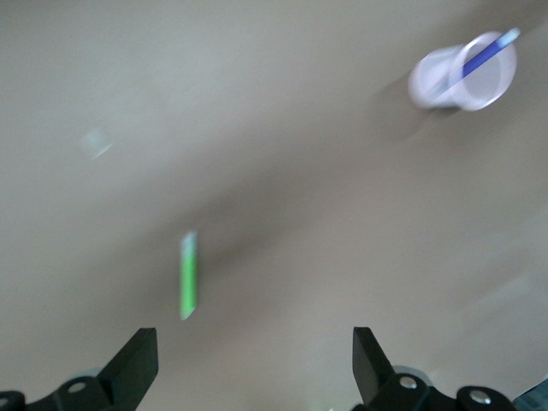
pixel (443, 122) depth estimate: 556 mm.
true distance pixel (326, 317) to pixel (195, 313): 233 mm.
viewer distance to pixel (438, 169): 579 mm.
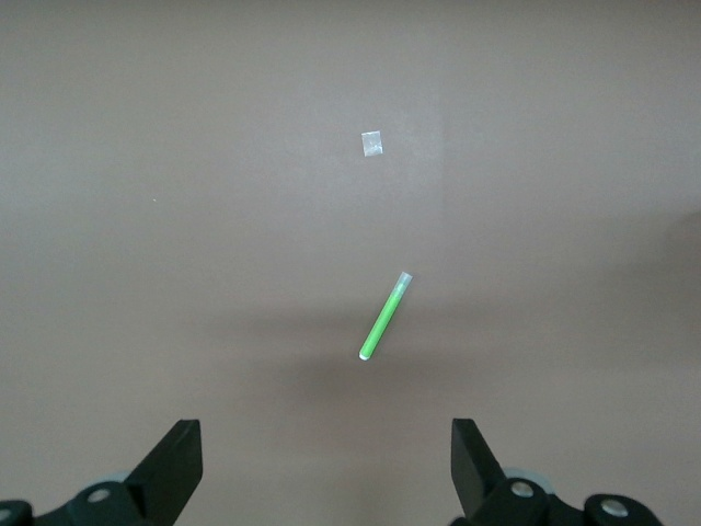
pixel (450, 181) depth estimate: 554 mm.
true distance pixel (517, 321) to pixel (397, 444): 240 mm.
viewer distance to pixel (517, 321): 572 mm.
